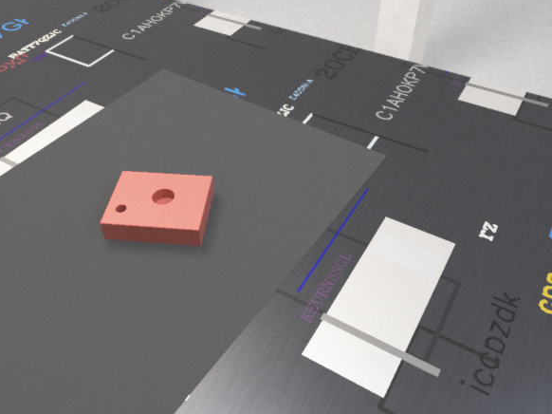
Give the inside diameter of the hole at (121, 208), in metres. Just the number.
0.009
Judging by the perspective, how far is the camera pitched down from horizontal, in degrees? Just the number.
45
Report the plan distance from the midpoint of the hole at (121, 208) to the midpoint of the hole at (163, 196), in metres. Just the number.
0.036
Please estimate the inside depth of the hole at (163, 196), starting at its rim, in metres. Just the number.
0.011
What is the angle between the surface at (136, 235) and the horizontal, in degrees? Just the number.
90
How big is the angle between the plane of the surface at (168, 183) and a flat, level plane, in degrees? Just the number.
1
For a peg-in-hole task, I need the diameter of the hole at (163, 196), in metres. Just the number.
0.019
